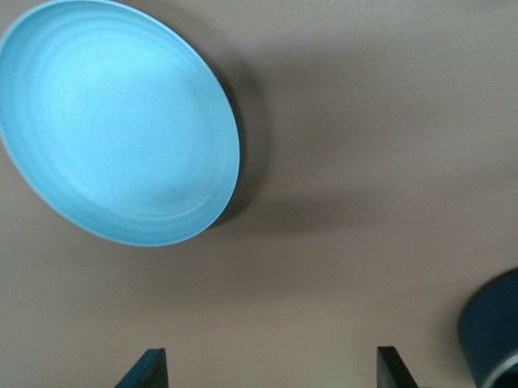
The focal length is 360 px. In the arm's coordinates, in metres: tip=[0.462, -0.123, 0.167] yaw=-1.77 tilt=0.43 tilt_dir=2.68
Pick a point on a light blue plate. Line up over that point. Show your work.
Light blue plate: at (120, 128)
Going straight down, the gripper lands at: (305, 188)
Error right in the picture ≈ -0.159 m
Error up in the picture ≈ 0.054 m
Picture right, in the arm's axes = (cos(yaw), sin(yaw)) = (cos(-1.77), sin(-1.77)) = (-0.198, -0.980)
Picture up, in the arm's axes = (-sin(yaw), cos(yaw)) = (0.980, -0.198)
Move = error right · picture right + error up · picture up = -0.159 · (-0.198, -0.980) + 0.054 · (0.980, -0.198) = (0.084, 0.145) m
Goal = tip + move = (0.462, -0.123) + (0.084, 0.145) = (0.546, 0.022) m
Length of the move = √(0.084² + 0.145²) = 0.168 m
Lined up before moving (within 0.02 m)? 0.168 ≥ 0.02, so no
